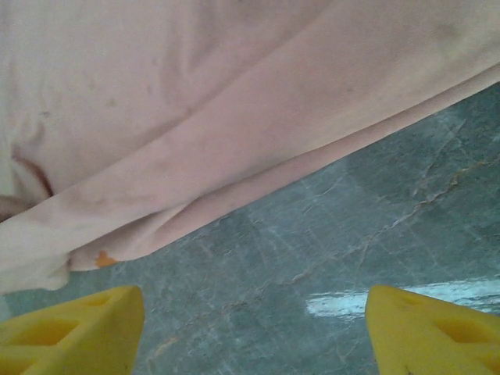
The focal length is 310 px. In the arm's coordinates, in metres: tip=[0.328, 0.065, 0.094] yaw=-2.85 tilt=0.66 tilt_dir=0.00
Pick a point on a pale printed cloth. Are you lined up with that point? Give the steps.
Pale printed cloth: at (153, 115)
Going straight down, the gripper lands at: (346, 220)
Error right in the image ~ -0.143 m
Error up in the image ~ 0.047 m
Image right, in the arm's axes = (cos(yaw), sin(yaw)) = (cos(-2.85), sin(-2.85)) = (-0.958, -0.287)
Image up, in the arm's axes = (-sin(yaw), cos(yaw)) = (0.287, -0.958)
Move = error right * image right + error up * image up = -0.143 * (-0.958, -0.287) + 0.047 * (0.287, -0.958) = (0.150, -0.004) m
New position = tip + move = (0.328, 0.065) + (0.150, -0.004) = (0.478, 0.061) m
Distance to move = sqrt(0.150**2 + (-0.004)**2) = 0.150 m
Lined up (within 0.02 m)? 0.150 >= 0.02, so no
